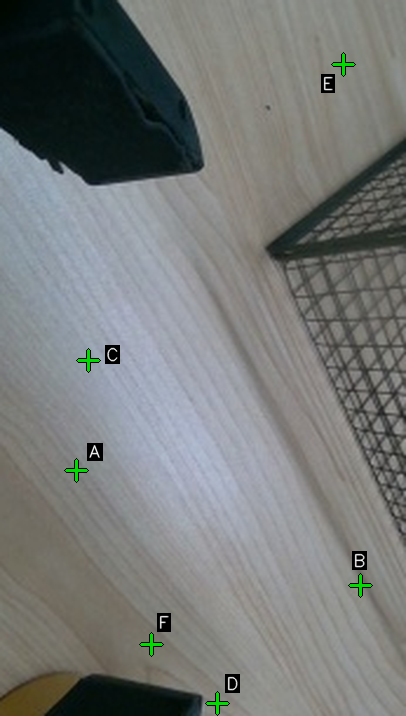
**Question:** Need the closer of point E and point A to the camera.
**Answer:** The closer one is point A.

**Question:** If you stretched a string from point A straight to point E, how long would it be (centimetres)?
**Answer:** They're about 22.5 cm apart.

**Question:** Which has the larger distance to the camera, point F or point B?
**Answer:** The more distant is point B.

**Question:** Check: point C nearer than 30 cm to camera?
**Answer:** yes

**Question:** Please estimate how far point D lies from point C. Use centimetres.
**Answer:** Estimated: 16.0 cm.

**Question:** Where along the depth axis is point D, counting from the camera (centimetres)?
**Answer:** Close to 21.4 cm.

